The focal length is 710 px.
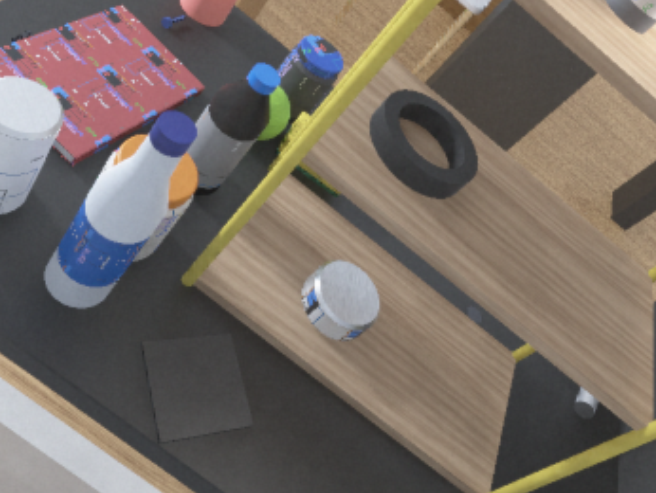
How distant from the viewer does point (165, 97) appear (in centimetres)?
82.8

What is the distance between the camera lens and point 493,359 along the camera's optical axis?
2.966 ft

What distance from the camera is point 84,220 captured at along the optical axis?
0.578 m

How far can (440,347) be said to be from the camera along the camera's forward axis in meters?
0.863

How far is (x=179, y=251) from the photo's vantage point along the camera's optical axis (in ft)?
2.452

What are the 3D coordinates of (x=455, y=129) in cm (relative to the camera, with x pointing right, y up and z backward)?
(12.3, 11.1, -67.0)

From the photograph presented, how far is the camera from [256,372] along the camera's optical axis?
72.5cm

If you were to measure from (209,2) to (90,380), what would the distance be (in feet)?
1.730

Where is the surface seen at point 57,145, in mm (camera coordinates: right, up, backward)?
(-273, 103, -725)

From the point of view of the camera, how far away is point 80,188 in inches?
28.39

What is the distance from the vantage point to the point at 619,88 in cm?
45.0
